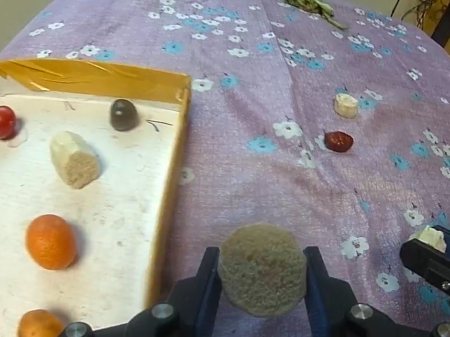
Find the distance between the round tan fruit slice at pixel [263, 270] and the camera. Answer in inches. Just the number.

3.8

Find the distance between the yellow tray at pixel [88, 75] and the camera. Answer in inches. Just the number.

8.7

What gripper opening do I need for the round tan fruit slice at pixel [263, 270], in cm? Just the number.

3.1

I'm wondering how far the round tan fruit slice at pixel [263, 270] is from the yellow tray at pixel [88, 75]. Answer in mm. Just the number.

236

